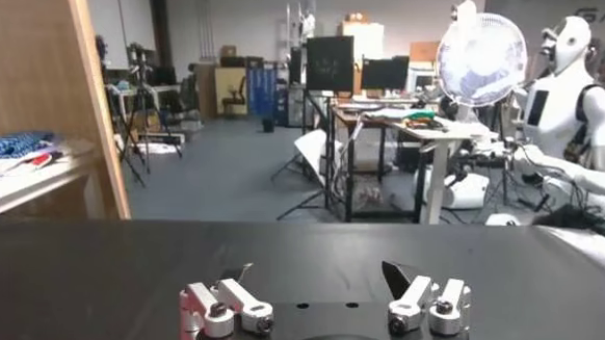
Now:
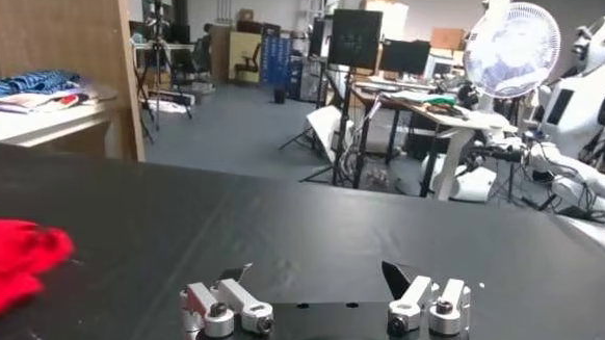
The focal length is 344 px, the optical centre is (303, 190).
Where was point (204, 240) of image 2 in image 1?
[160, 303]
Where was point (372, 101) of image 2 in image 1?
[354, 122]
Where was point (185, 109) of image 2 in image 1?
[175, 149]
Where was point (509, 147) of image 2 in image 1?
[492, 153]
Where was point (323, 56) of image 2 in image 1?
[303, 83]
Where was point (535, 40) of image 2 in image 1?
[505, 46]
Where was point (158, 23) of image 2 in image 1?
[141, 69]
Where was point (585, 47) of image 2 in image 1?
[552, 48]
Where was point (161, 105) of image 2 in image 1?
[151, 147]
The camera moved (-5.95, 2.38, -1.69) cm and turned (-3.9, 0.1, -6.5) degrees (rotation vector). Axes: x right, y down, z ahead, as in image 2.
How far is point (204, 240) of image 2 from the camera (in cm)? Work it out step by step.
Same point in image 1: (160, 303)
Lens distortion: small
With the camera's turn undone = (160, 303) rotated by (3.9, -0.1, 6.5) degrees = (152, 261)
Shift in x = 152 - 204 = -52 px
Pixels from centre = 152 - 303 = -151 px
Depth = (focal length * move right - pixels from centre * move ahead) / shift = (344 * (-5.95) - (-151) * (-1.69)) / (-52) = (-2046.8 - 255.19) / (-52) = -2301.99 / (-52) = 44.3 cm
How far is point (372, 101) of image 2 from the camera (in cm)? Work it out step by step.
Same point in image 1: (354, 122)
Lens distortion: small
With the camera's turn undone = (354, 122) rotated by (3.9, -0.1, 6.5) degrees = (363, 104)
Shift in x = 363 - 372 = -9 px, too small to triangulate
Depth: about 212.2 cm
